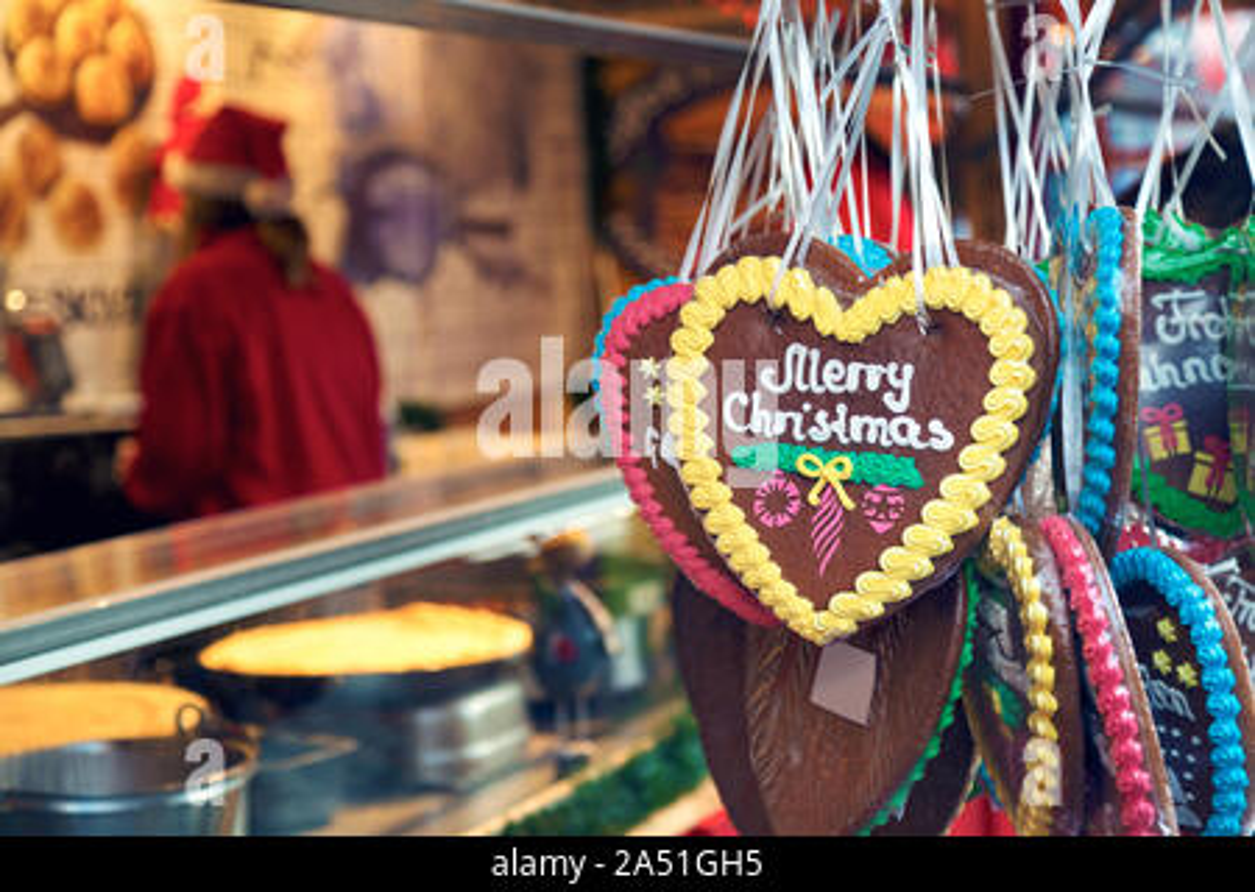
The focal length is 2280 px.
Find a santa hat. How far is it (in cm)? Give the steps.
Location: (238, 163)
Edge pixels: (188, 149), (291, 179)
Size in the image = sqrt((291 - 188)**2 + (179 - 149)**2) = 107 px
Actual size ~ 20.4 cm
Depth = focal length * actual size / size in the image = 2280 * 20.4 / 107 = 434.7 cm
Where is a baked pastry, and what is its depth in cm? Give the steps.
Location: (372, 642)
Edge pixels: (202, 656), (531, 631)
Size in the image = sqrt((531 - 202)**2 + (656 - 631)**2) = 330 px
Actual size ~ 40.2 cm
Depth = focal length * actual size / size in the image = 2280 * 40.2 / 330 = 277.7 cm
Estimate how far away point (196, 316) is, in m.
4.200
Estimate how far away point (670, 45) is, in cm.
241.6
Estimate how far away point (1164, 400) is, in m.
2.013
